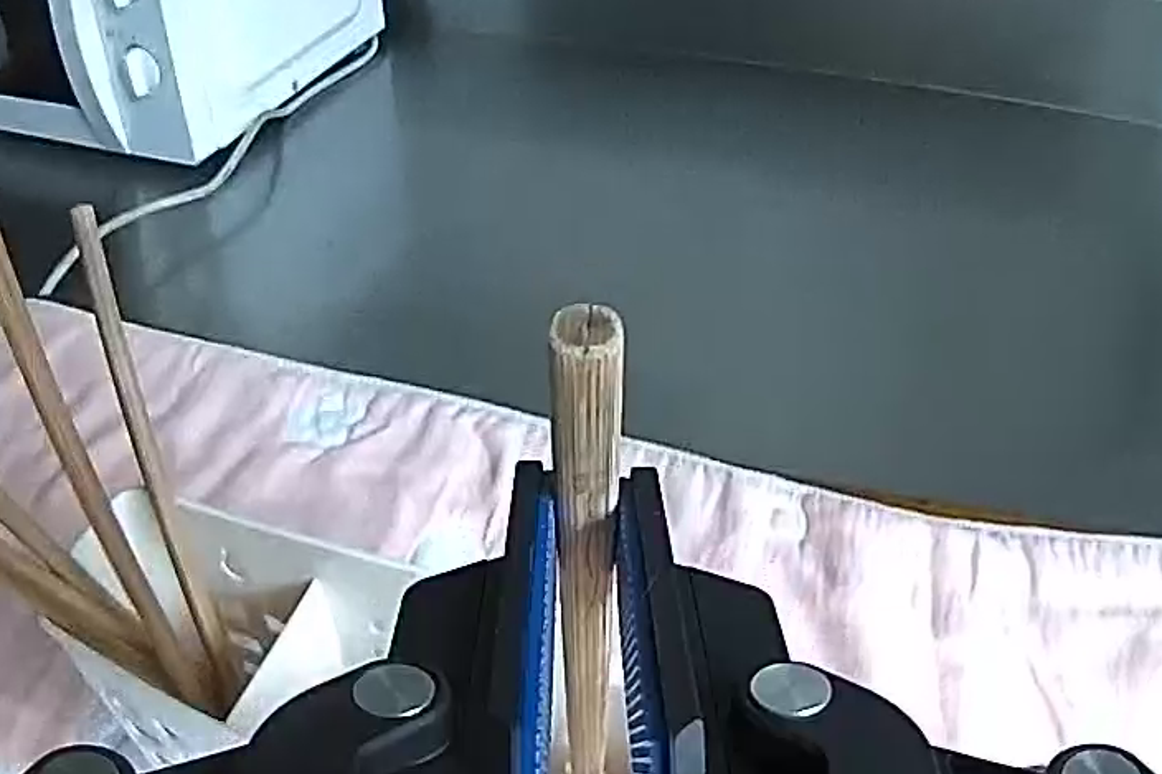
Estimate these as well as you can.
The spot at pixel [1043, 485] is 0.0 centimeters above the work surface.
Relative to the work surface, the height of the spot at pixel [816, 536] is 1.6 centimeters.
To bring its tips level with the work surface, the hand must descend 27.1 centimeters.
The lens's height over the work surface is 37.2 centimeters.
